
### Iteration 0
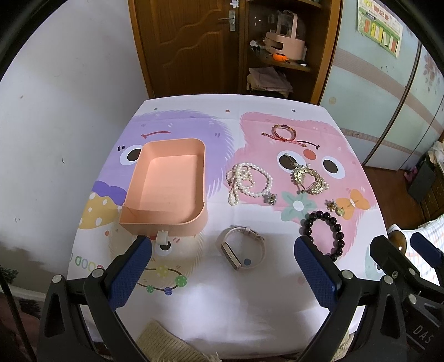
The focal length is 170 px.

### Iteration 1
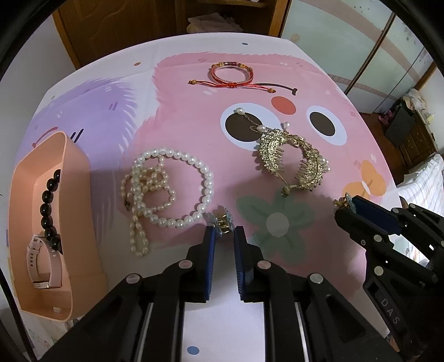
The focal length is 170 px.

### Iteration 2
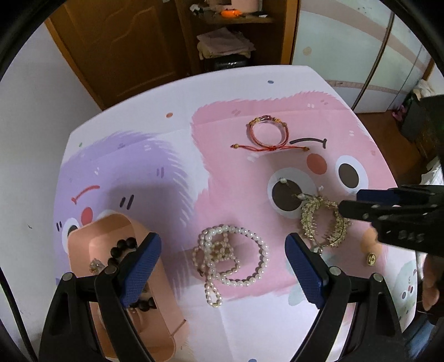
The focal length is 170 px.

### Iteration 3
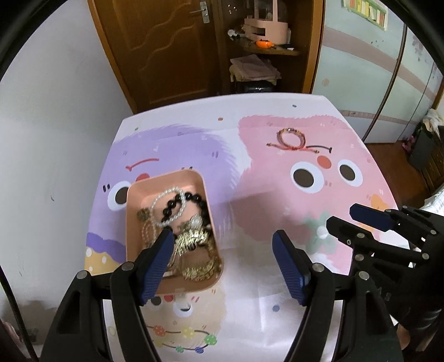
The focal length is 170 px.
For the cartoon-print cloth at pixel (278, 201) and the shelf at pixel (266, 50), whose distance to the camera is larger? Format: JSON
{"result": "shelf"}
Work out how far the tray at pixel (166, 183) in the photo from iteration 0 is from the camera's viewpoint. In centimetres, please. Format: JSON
{"result_cm": 31.1}
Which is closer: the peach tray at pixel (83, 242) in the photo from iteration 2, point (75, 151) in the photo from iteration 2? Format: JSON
{"result": "peach tray at pixel (83, 242) in the photo from iteration 2"}
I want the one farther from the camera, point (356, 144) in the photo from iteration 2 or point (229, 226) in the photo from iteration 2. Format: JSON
{"result": "point (356, 144) in the photo from iteration 2"}
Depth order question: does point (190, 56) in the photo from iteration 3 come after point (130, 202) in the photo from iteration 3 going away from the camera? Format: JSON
{"result": true}
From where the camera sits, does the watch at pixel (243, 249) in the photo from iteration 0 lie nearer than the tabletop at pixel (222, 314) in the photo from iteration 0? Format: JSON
{"result": false}
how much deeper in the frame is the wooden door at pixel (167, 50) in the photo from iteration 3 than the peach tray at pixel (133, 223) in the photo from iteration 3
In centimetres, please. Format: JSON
{"result_cm": 69.0}
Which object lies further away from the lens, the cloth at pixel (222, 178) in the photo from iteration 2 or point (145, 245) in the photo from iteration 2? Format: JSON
{"result": "cloth at pixel (222, 178) in the photo from iteration 2"}
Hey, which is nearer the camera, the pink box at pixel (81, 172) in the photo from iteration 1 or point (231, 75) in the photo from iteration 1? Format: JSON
{"result": "pink box at pixel (81, 172) in the photo from iteration 1"}
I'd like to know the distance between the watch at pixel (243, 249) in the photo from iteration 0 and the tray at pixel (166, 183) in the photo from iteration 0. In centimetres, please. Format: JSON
{"result_cm": 18.1}
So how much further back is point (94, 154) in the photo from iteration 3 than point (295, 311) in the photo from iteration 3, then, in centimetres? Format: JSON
{"result_cm": 63.9}
